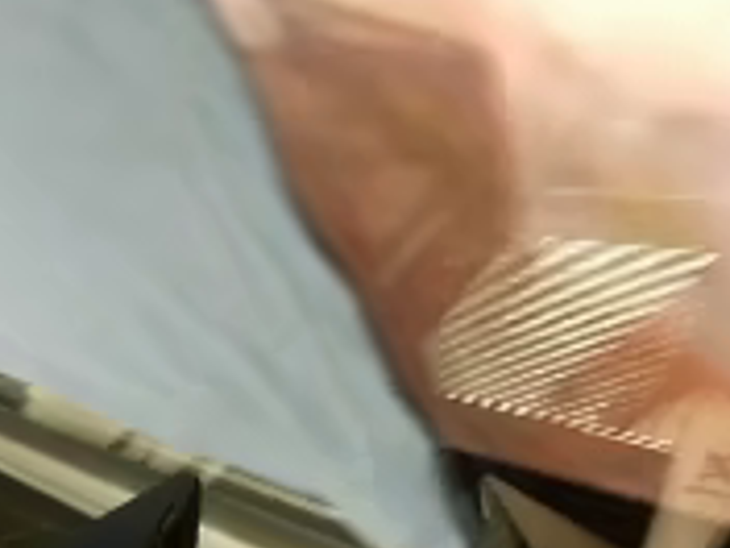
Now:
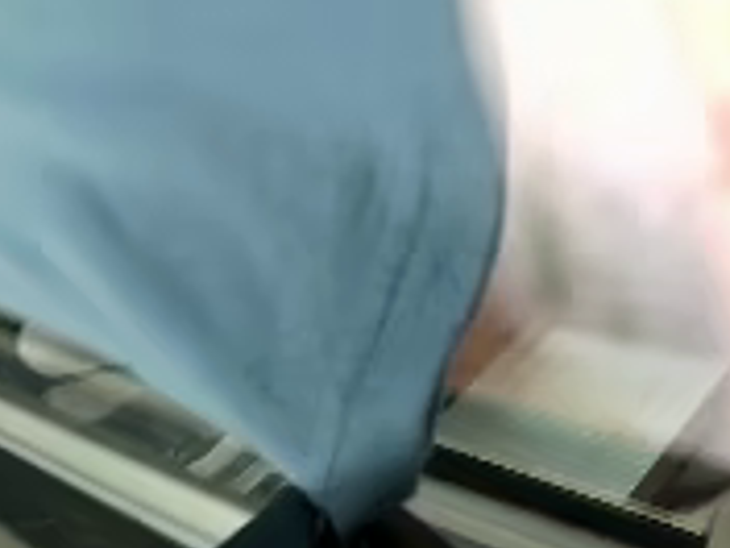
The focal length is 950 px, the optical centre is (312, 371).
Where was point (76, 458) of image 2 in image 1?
[47, 470]
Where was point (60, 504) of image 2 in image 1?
[39, 514]
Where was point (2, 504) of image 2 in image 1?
out of view
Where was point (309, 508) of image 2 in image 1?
on the gripper
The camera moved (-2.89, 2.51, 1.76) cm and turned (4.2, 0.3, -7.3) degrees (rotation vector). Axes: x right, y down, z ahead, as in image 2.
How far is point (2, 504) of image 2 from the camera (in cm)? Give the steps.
Same point in image 1: out of view, so can't triangulate
Depth ≈ 47.9 cm
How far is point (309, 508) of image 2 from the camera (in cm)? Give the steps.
Same point in image 1: it moves with the camera, so can't triangulate
Depth ≈ 14.7 cm
